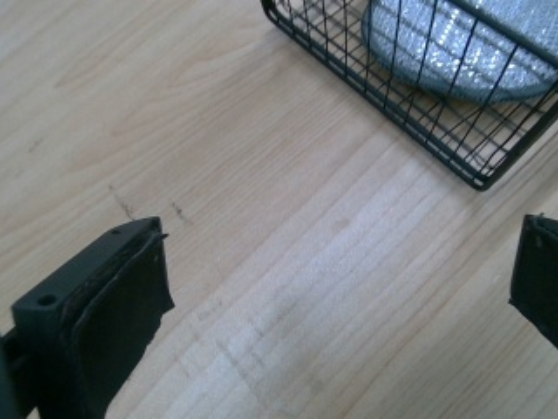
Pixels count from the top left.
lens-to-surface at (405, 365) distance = 14.6 cm
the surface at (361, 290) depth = 15.9 cm
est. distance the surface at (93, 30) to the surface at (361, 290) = 22.2 cm
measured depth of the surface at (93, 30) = 23.7 cm
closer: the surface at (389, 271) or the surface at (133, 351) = the surface at (133, 351)
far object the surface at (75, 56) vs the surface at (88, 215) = the surface at (75, 56)
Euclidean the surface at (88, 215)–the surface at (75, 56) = 10.5 cm
